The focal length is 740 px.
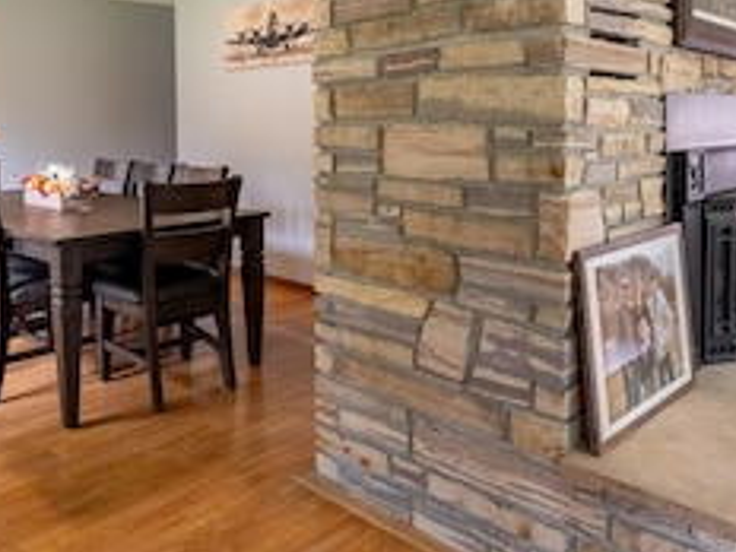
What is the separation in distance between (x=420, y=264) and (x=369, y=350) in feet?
1.12

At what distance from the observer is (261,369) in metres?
3.62

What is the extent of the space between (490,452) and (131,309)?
1700 mm

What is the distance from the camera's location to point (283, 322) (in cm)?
445

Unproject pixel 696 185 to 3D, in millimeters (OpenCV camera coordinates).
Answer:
(1007, -299, 2257)

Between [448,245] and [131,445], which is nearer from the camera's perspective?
[448,245]

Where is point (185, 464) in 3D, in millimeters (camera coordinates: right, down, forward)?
(-626, 606, 2683)

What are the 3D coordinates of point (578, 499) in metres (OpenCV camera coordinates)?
(0.50, 0.50, 1.89)

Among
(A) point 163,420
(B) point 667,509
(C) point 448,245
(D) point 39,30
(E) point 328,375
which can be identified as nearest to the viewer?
(B) point 667,509

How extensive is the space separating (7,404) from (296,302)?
207 centimetres

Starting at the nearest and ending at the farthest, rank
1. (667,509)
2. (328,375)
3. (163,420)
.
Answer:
(667,509) → (328,375) → (163,420)

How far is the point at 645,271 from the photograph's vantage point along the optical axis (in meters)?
2.05

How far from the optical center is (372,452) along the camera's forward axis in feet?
7.66

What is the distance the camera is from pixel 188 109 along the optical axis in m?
6.09

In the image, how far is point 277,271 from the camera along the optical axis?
218 inches

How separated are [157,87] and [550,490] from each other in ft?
20.1

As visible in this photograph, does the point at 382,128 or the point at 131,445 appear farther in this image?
the point at 131,445

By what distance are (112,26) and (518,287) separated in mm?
5893

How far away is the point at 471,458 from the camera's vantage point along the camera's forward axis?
2.08m

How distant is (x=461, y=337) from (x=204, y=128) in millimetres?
4488

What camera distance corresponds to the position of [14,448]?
278 cm

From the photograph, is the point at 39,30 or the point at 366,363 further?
the point at 39,30

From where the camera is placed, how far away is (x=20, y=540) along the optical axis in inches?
88.5
